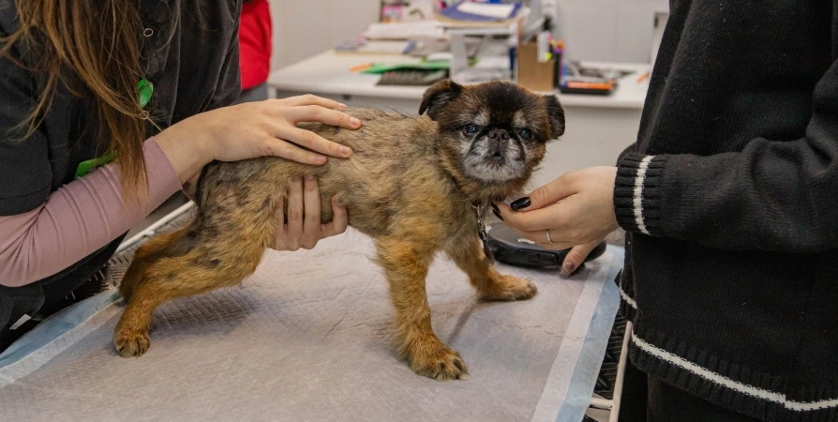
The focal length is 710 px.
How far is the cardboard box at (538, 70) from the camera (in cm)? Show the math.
Edge pixels: (535, 41), (535, 91)
Real size ≈ 21.8 cm
Apparent size = 91 − 41 = 50 px
Distance from the camera = focal length × real size / apparent size = 710 × 21.8 / 50 = 309.6 cm
